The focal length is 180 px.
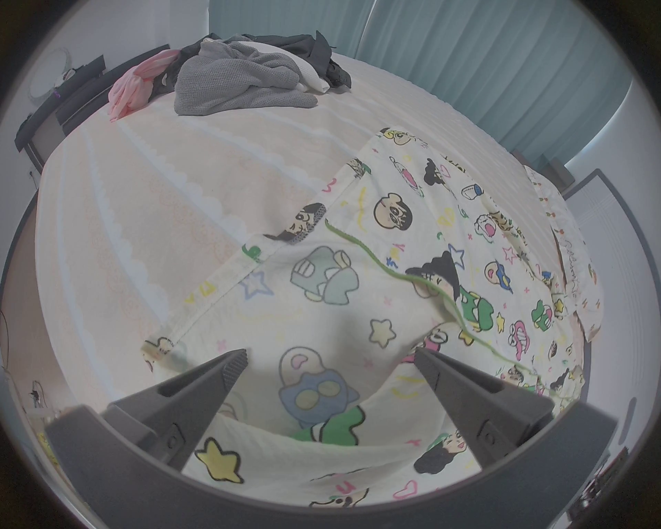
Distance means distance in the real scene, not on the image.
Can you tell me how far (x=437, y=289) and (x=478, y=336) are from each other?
6.1 centimetres

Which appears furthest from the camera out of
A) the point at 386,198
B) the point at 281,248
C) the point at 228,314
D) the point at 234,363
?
the point at 386,198

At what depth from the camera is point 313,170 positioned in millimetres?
157

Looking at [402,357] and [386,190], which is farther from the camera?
[386,190]

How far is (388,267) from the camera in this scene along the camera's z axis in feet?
0.433

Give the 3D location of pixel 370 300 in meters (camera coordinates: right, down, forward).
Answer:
(0.029, 0.025, 0.120)

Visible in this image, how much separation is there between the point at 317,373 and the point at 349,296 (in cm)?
5.3

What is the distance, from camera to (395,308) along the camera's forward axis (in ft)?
0.398

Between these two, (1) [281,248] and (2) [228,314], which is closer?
(2) [228,314]

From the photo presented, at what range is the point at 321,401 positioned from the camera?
0.291 feet

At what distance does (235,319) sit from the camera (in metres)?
0.097

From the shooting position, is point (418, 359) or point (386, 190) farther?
point (386, 190)

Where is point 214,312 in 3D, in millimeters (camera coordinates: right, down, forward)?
(-70, 29, 96)

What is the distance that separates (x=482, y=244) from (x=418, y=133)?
0.249 m

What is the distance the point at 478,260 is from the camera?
0.157 m

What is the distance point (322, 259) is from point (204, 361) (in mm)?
101

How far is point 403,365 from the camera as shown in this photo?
101mm

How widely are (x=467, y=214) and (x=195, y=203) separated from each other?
288 mm

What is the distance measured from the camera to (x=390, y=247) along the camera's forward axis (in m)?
0.138

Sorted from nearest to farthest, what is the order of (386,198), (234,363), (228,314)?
(234,363) < (228,314) < (386,198)

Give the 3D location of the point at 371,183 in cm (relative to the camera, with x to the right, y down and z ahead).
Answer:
(4.0, -7.8, 16.0)

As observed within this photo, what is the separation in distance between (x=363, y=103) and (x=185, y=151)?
32.3 centimetres

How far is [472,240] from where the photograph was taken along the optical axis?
163mm
